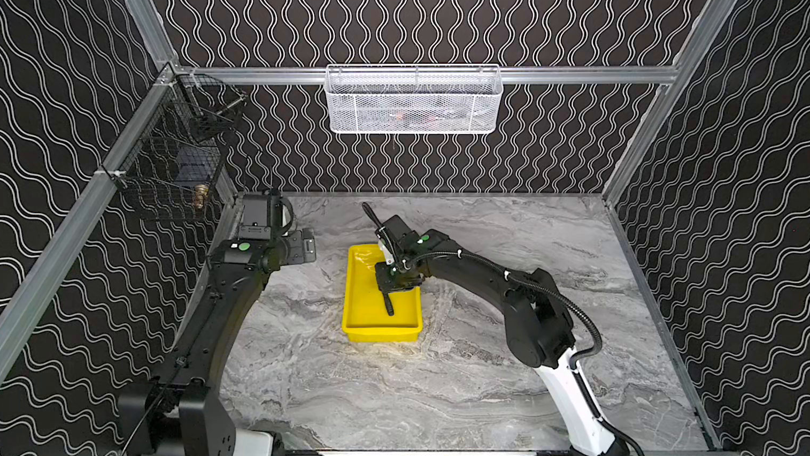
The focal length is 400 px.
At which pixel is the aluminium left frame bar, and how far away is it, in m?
(1, 322), 0.533 m
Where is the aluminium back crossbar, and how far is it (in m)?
(215, 75), 0.938 m
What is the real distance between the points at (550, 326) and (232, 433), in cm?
46.1
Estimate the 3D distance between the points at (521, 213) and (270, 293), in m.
0.741
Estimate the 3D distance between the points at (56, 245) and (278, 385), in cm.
48.2
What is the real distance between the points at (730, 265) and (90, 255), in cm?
120.8
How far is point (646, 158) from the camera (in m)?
1.096
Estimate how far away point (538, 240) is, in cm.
113.0
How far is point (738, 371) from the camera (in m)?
0.776
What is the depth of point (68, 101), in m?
0.658
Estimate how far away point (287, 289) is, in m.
1.022
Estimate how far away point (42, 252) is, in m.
0.603
